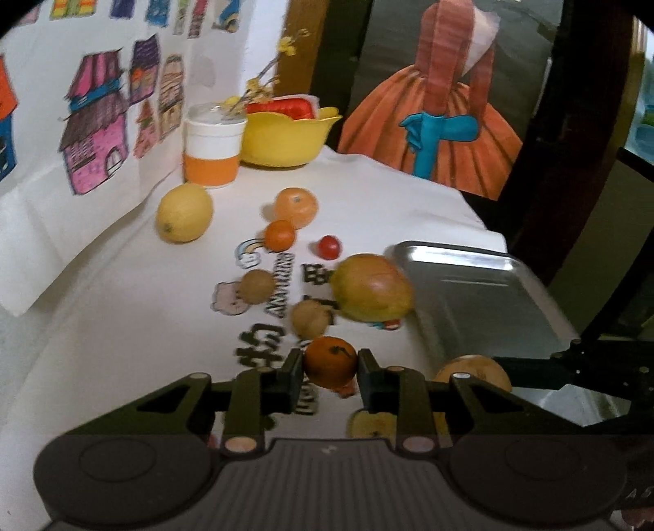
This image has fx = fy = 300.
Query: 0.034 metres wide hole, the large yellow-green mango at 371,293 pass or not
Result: no
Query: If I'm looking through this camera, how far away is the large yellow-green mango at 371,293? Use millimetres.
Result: The camera is 216 millimetres from the large yellow-green mango at 371,293.
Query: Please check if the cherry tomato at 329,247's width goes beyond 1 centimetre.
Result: yes
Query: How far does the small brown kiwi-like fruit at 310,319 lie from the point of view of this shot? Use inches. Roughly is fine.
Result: 8 inches from the camera.
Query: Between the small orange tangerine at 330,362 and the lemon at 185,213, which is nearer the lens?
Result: The small orange tangerine is in front.
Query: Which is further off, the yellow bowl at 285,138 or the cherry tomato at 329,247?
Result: The yellow bowl is the more distant one.
